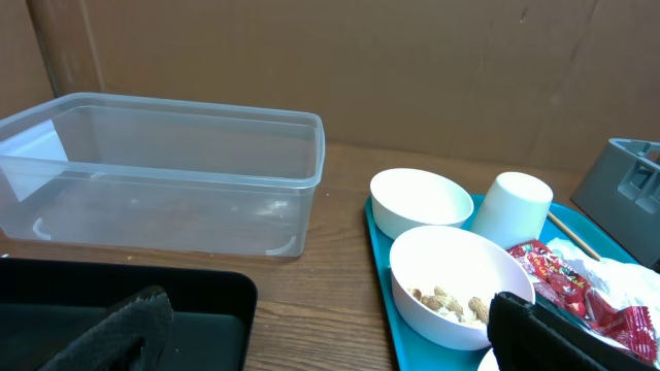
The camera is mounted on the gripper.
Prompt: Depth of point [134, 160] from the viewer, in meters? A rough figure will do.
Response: The depth is 0.47 m.

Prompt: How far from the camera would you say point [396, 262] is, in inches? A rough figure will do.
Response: Roughly 12 in from the viewpoint.

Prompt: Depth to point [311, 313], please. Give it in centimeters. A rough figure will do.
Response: It's about 29 cm away.

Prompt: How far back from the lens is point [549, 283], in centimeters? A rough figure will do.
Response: Approximately 32 cm.

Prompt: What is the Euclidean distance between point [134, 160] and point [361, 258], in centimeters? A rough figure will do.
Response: Looks like 34 cm.

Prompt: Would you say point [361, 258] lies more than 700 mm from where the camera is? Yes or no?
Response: No

